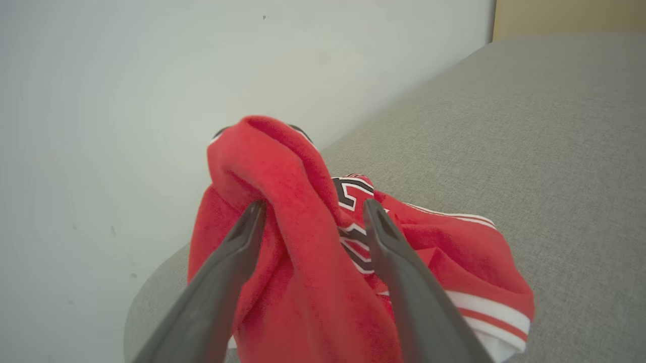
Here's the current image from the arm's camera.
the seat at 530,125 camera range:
258 mm
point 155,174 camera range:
380 mm
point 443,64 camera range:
648 mm
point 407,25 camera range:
528 mm
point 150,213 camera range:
399 mm
